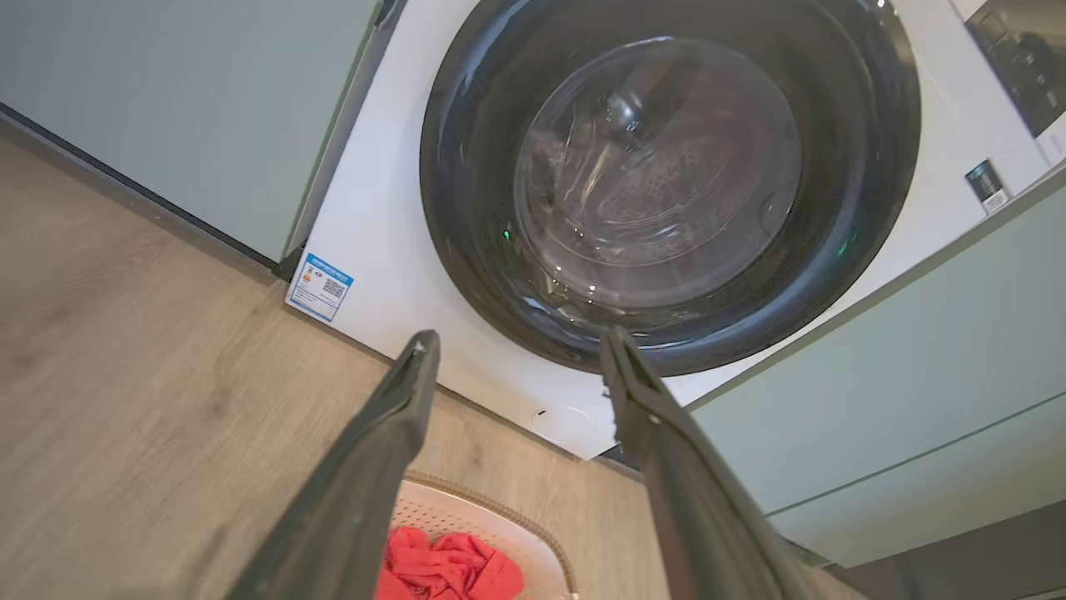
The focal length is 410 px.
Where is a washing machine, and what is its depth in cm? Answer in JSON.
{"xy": [671, 169], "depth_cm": 45.1}
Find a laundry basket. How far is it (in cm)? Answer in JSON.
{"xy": [442, 509], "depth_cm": 46.6}
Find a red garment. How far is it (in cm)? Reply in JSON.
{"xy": [456, 569], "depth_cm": 46.8}
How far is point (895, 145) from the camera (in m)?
0.368
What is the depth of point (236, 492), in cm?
46.1
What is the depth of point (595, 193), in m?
0.480
